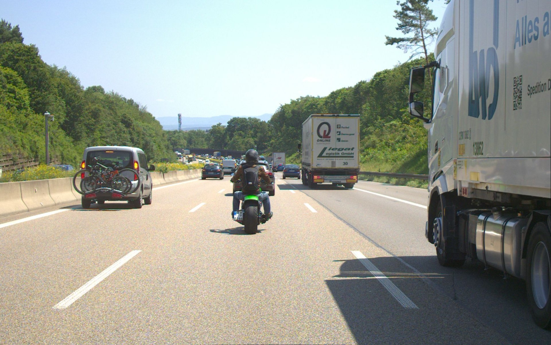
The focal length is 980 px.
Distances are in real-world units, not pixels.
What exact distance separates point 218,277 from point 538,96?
5067mm

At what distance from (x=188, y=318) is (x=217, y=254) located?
5.84 metres

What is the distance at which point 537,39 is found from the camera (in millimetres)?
8855

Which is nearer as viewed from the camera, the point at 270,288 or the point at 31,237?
the point at 270,288

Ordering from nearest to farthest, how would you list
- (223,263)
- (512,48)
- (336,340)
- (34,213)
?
(336,340), (512,48), (223,263), (34,213)

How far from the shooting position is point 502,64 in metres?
10.3

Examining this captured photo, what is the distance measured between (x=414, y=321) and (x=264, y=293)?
7.33ft

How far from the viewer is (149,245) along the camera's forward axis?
16.6 m

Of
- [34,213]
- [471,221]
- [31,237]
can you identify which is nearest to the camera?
[471,221]

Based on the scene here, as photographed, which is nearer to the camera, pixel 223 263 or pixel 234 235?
pixel 223 263

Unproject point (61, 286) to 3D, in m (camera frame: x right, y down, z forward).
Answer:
(-2.45, 1.35, 11.35)

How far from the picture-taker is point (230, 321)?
8977 millimetres

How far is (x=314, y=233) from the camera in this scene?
1962 cm

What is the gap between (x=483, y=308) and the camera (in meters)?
9.88

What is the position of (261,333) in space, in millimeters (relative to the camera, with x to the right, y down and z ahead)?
(-108, 1403, 8483)

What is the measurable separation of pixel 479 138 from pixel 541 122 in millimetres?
2696

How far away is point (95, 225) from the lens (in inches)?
830

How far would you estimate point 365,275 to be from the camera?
1262cm

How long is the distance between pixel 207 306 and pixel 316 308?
1.10m

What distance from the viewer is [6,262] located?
1390cm

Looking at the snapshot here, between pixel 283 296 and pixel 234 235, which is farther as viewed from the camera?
pixel 234 235

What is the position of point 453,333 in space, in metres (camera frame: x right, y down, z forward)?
(1.55, 1.40, 8.44)

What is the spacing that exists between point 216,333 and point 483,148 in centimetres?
427
